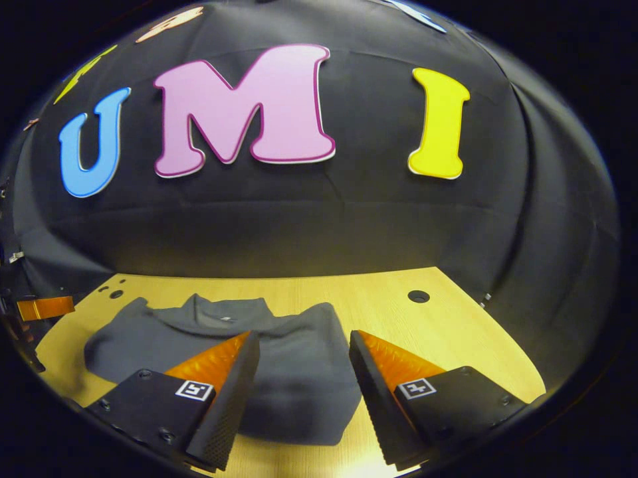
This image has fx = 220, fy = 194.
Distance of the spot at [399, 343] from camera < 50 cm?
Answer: Yes.
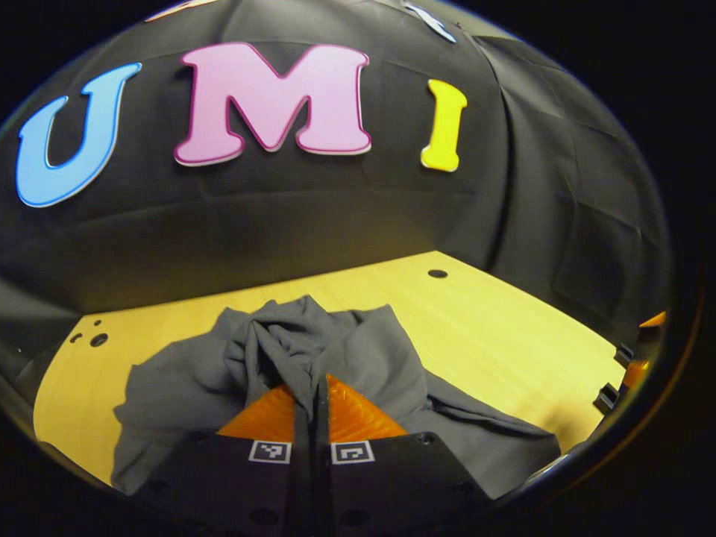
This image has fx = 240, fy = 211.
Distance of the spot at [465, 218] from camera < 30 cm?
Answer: No.
